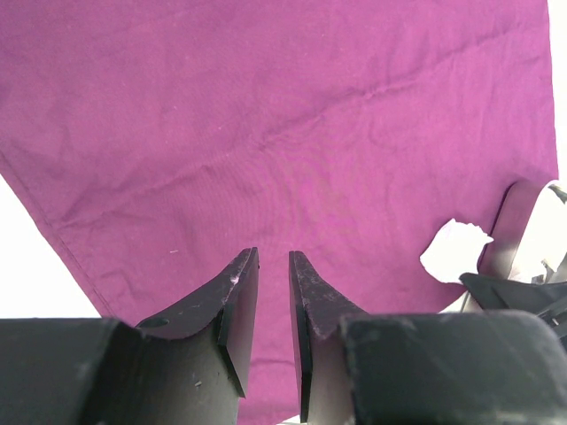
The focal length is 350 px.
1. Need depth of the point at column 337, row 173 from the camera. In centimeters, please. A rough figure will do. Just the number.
36
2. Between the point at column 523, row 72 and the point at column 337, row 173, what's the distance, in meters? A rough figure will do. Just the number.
0.29
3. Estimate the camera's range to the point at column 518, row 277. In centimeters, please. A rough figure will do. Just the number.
44
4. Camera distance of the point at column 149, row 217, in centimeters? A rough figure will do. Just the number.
29
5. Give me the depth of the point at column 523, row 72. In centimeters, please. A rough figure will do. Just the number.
43
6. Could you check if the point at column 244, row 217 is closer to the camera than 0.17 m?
No
